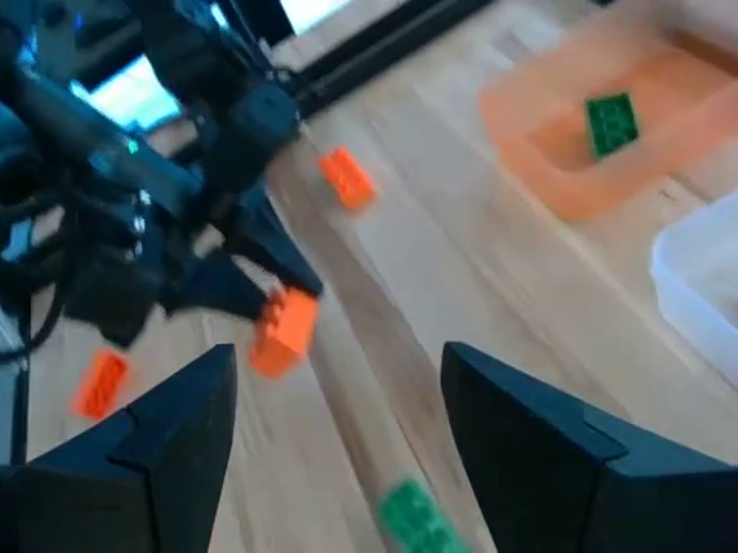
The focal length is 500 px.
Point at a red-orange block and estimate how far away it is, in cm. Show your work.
Pixel: (96, 398)
Edge pixels: (84, 376), (117, 393)
Span in pixels = √((117 - 84)² + (393 - 376)²) = 37 px
Actual span ≈ 3.5 cm
Depth = focal length × actual span / span in pixels = 500 × 3.5 / 37 = 47.3 cm
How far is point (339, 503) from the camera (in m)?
0.351
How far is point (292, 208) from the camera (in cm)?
52.2
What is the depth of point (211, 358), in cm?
9.6
